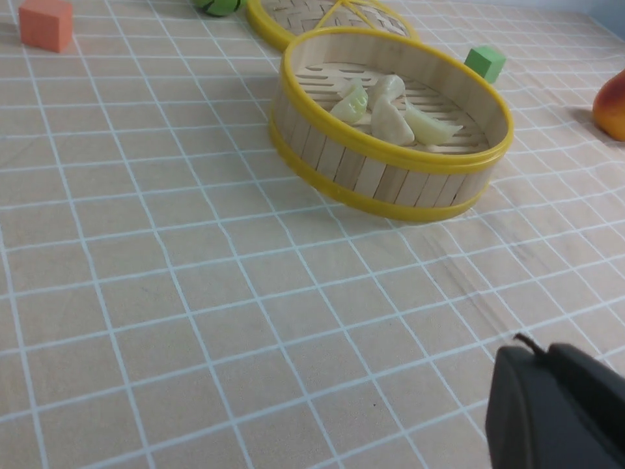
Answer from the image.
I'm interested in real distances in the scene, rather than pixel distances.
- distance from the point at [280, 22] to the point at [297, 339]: 0.446 m
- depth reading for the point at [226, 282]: 0.412 m
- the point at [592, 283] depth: 0.532 m
